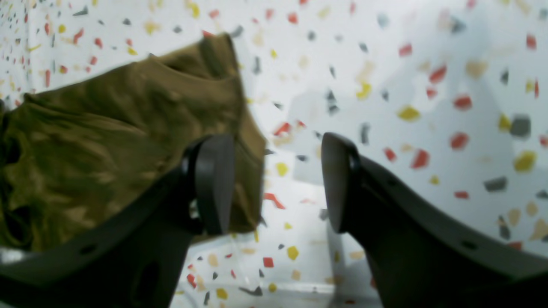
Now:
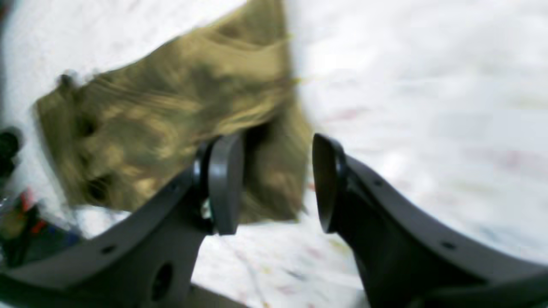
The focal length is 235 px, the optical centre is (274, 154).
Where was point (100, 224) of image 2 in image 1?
hidden
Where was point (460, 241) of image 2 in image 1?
on the gripper
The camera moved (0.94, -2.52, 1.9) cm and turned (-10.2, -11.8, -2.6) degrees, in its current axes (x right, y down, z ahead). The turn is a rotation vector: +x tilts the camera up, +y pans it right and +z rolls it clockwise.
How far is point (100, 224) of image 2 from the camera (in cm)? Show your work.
In image 1: hidden, so can't triangulate
Depth ≈ 34.9 cm
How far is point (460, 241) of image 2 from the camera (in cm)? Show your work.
In image 1: it moves with the camera, so can't triangulate
Depth ≈ 5.3 cm
